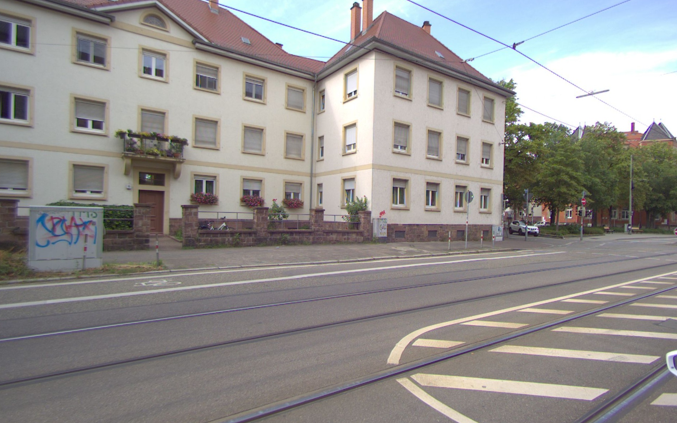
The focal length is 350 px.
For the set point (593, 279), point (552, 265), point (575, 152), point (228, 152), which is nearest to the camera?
point (593, 279)

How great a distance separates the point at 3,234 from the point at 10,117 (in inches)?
303

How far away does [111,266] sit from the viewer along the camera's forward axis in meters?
8.95

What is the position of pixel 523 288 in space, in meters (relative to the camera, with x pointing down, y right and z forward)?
(1.64, 4.12, 7.80)

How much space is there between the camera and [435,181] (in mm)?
21808

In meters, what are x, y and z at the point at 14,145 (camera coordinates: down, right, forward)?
(-2.71, -13.92, 15.32)

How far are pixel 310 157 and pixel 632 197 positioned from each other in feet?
168

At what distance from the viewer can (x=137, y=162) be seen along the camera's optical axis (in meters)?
17.9

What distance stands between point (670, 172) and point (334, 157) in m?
59.0

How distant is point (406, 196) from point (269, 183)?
838 cm

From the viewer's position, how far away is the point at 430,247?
1692cm

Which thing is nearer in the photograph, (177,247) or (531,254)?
(177,247)

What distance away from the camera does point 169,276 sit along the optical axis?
8.16 metres

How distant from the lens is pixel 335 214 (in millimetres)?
21339

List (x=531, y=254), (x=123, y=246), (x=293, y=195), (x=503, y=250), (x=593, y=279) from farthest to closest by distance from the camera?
(x=293, y=195) → (x=503, y=250) → (x=531, y=254) → (x=123, y=246) → (x=593, y=279)

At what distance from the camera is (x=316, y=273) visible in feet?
29.2

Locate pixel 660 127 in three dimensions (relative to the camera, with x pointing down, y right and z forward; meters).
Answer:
(-15.62, 62.31, 67.83)

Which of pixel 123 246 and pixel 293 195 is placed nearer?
pixel 123 246

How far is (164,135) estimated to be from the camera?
1753cm

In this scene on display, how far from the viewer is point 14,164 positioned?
609 inches

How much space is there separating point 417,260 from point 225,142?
44.6 ft

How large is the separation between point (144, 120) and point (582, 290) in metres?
19.6

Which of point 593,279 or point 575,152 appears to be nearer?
point 593,279
